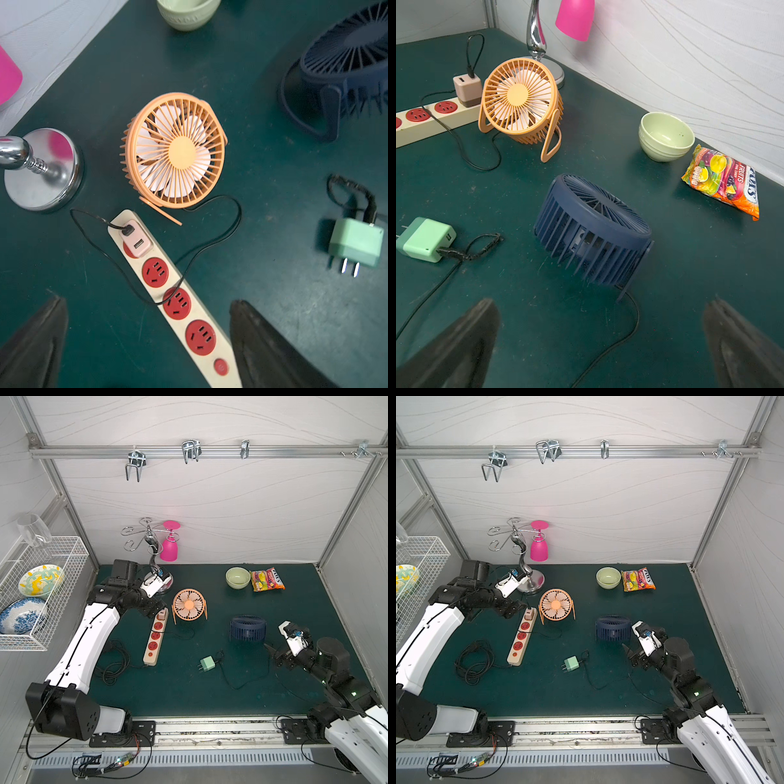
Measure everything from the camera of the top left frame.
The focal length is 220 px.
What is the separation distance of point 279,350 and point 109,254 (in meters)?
0.300

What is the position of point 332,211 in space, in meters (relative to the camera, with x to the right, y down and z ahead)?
(0.179, 0.021, 0.339)

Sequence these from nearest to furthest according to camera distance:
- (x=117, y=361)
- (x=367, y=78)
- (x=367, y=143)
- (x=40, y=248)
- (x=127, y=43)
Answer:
(x=367, y=78) < (x=117, y=361) < (x=40, y=248) < (x=367, y=143) < (x=127, y=43)

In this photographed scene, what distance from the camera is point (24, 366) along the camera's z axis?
6.0cm

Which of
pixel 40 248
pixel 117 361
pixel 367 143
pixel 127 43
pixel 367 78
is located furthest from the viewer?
pixel 127 43

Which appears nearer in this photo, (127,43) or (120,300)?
(120,300)

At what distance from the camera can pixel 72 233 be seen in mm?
329

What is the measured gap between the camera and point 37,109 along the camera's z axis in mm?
369

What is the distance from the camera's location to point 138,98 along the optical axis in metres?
0.371

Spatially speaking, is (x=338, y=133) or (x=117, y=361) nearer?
(x=117, y=361)

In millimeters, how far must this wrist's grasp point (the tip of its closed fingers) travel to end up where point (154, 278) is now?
205

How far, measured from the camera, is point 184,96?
25.4 cm

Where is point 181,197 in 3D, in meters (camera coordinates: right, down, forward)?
(-0.018, 0.004, 0.270)

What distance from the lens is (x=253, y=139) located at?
35.8 cm

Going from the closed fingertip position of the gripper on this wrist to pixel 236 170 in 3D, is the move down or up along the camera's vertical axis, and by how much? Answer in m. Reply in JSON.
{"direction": "up", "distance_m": 0.082}

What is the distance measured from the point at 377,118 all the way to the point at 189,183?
0.943 ft

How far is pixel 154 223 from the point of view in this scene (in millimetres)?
333

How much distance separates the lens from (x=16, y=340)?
64 millimetres

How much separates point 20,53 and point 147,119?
0.289m

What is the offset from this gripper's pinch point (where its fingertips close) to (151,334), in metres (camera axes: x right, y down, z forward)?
(-0.042, 0.137, 0.208)

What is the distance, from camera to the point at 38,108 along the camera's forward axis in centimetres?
37.0

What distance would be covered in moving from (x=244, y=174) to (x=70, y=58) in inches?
15.54

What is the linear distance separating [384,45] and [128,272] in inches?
15.32

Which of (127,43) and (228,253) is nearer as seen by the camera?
(228,253)

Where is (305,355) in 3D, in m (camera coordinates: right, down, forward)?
(0.130, 0.183, 0.305)

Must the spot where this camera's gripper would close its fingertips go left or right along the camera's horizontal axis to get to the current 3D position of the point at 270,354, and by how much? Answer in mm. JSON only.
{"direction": "right", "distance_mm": 42}

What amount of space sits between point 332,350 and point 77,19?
0.618 m
